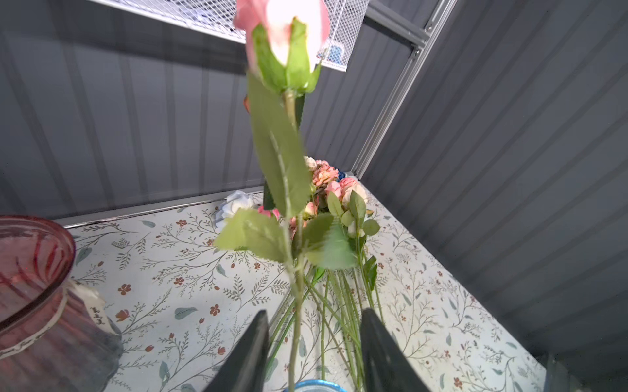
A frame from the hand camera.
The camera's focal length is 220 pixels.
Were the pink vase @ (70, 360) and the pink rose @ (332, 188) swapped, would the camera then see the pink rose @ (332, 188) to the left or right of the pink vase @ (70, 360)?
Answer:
Left
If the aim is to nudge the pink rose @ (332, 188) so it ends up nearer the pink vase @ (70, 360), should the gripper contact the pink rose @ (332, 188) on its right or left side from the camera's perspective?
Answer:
Right
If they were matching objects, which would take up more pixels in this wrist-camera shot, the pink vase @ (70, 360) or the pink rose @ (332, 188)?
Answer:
The pink vase
